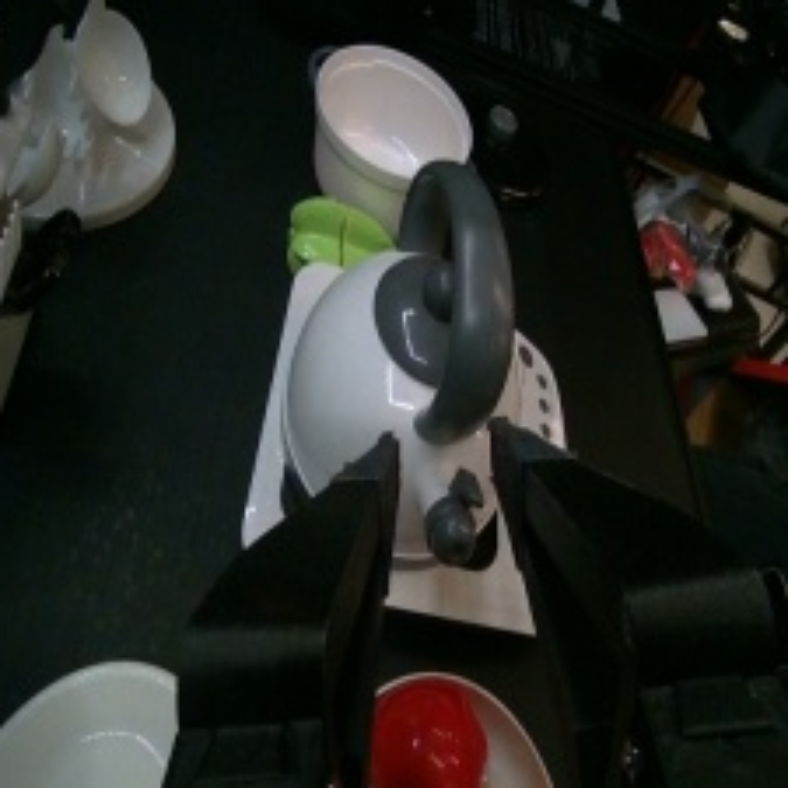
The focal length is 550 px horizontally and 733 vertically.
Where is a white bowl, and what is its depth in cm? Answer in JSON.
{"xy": [394, 106], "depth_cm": 46.3}
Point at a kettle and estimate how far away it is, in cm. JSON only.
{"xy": [383, 386], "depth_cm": 23.0}
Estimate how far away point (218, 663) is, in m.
0.069
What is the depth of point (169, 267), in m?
0.349
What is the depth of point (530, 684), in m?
0.301
